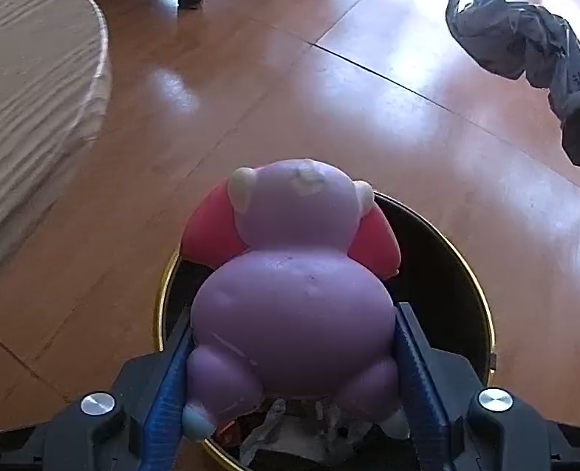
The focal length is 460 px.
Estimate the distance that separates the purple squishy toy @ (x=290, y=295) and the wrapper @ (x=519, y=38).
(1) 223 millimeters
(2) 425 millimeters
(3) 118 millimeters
(3)

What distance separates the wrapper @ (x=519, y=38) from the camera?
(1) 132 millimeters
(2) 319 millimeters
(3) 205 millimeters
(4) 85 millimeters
(1)

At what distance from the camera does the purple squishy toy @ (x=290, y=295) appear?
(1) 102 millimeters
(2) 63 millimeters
(1)

